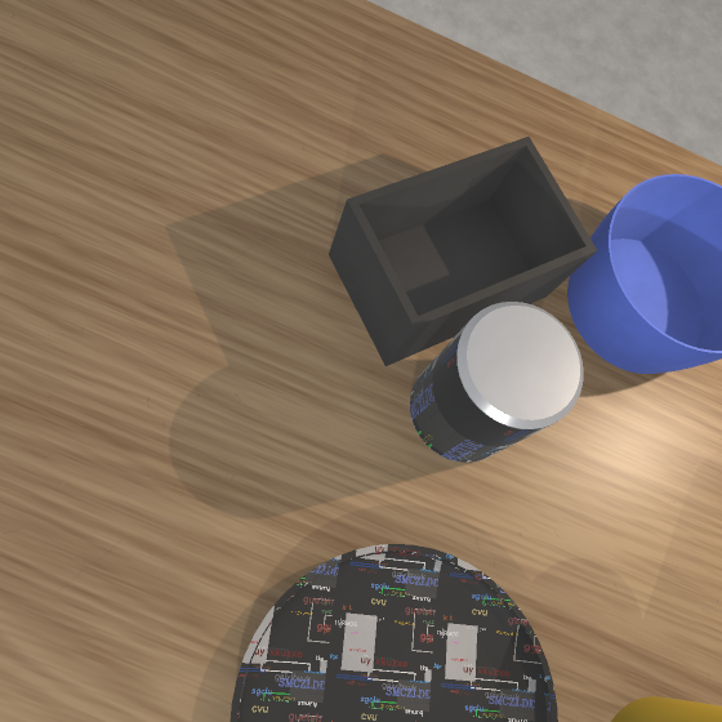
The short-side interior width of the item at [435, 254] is 0.080 m.
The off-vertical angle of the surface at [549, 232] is 0°.
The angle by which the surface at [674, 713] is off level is 88°.
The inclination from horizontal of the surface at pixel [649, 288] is 0°.
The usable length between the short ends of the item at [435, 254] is 0.128 m.
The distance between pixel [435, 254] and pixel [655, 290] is 0.177 m.
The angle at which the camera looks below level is 69°.
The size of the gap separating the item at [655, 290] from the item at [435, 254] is 0.007 m.
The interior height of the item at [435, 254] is 0.071 m.
